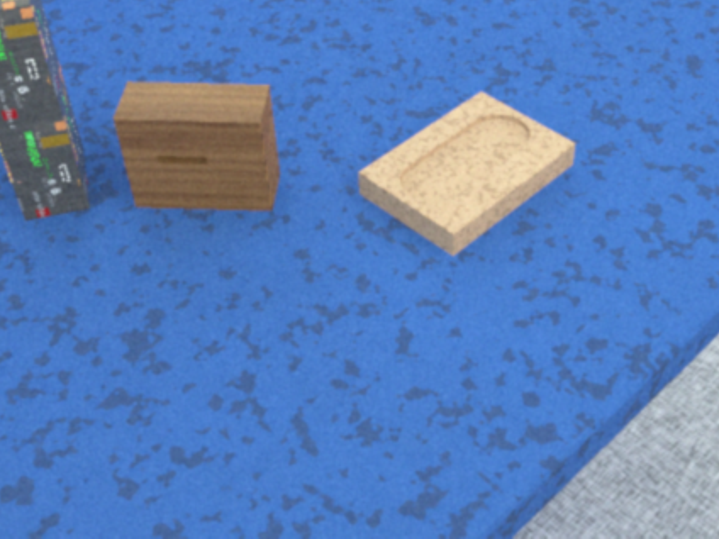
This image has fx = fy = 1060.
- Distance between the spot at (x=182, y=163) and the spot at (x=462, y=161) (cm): 16.1 centimetres
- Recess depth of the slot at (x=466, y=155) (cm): 0.4 centimetres
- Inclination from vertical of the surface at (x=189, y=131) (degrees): 0°
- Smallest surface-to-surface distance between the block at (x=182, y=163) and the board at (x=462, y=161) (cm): 4.9 centimetres
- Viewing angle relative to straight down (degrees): 44°
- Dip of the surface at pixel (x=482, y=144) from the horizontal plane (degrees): 0°
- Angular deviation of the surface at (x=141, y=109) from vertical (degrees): 90°
